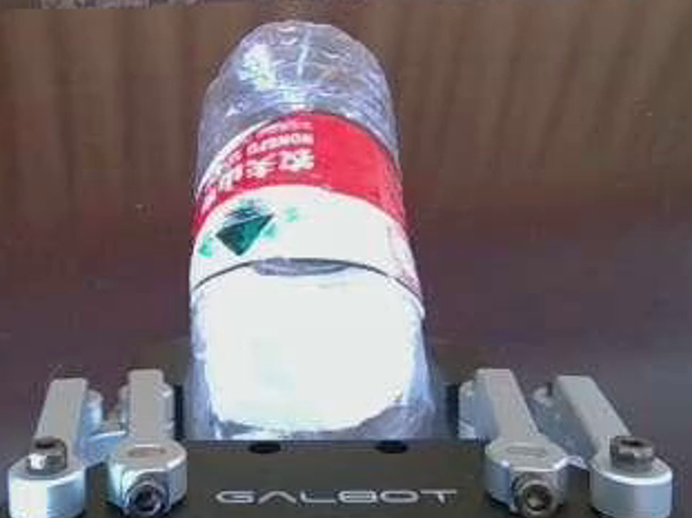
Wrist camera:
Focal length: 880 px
- nearer to lens (the point at 595,158 / the point at 548,343): the point at 548,343
- nearer to lens (the point at 139,70 / the point at 641,296): the point at 641,296
- nearer to lens (the point at 459,156 / the point at 548,347): the point at 548,347
